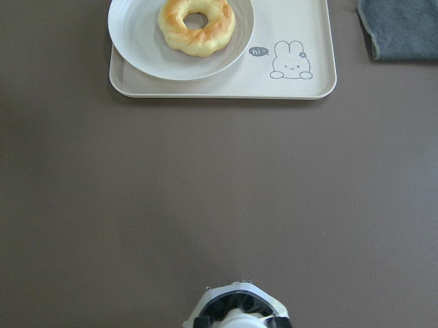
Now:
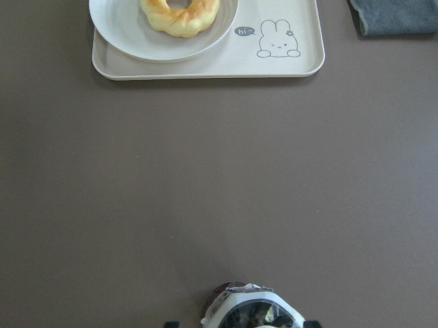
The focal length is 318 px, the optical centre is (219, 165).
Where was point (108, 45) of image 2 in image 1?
[124, 62]
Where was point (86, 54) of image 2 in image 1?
[103, 70]
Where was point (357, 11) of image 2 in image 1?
[370, 35]
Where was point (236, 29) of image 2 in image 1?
[250, 49]
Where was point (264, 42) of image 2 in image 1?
[277, 63]
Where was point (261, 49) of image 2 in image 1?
[274, 70]
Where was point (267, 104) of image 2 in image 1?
[278, 126]
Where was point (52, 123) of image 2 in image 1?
[69, 138]
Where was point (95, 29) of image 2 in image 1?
[113, 45]
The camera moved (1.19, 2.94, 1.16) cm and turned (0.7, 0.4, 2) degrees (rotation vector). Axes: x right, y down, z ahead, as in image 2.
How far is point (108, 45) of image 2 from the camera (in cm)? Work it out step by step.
Match in image 1: (124, 62)
Lens distortion: small
Corrected for the turn = (124, 62) rotated by (-0.7, -0.4, -2) degrees = (118, 69)
Shift in y = 69 − 45 = 24 px
Pixels from centre = 69 − 165 = -96 px
Depth = (focal length × move down − pixels from centre × move ahead) ÷ shift = (318 × 2.94 − (-96) × 1.16) ÷ 24 = (934.92 − (-111.36)) ÷ 24 = 1046.28 ÷ 24 = 43.6 cm
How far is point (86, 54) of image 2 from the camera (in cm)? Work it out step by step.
Match in image 1: (103, 70)
Lens distortion: small
Corrected for the turn = (103, 70) rotated by (-0.7, -0.4, -2) degrees = (98, 78)
Shift in y = 78 − 54 = 24 px
Pixels from centre = 78 − 165 = -87 px
Depth = (focal length × move down − pixels from centre × move ahead) ÷ shift = (318 × 2.94 − (-87) × 1.16) ÷ 24 = (934.92 − (-100.92)) ÷ 24 = 1035.84 ÷ 24 = 43.2 cm
